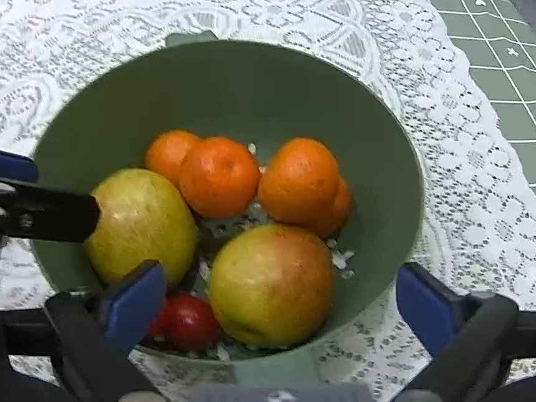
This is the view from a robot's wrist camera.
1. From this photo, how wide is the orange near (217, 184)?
Around 4.2 centimeters across.
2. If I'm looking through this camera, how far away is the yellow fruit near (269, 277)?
21.0 centimeters or so.
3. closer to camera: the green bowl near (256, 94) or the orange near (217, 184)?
The orange is closest.
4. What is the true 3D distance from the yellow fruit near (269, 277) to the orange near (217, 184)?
5.7 centimeters
